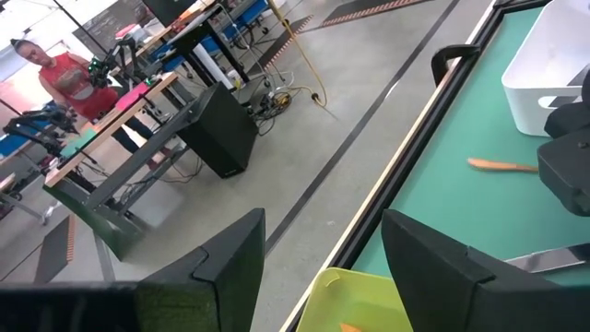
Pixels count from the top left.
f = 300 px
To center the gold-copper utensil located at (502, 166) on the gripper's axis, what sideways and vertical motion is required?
Right by 23.3 centimeters / down by 6.2 centimeters.
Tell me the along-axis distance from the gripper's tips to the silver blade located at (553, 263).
12.3 centimeters.
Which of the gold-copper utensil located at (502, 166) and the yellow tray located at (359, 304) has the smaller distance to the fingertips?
The yellow tray.
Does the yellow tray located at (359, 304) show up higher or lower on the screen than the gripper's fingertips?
Lower.
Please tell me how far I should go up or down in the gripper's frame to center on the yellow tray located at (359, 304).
Down by 19.2 centimeters.
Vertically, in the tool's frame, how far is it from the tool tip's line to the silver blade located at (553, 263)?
Down by 11.4 centimeters.
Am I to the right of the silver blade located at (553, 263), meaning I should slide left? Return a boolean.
False
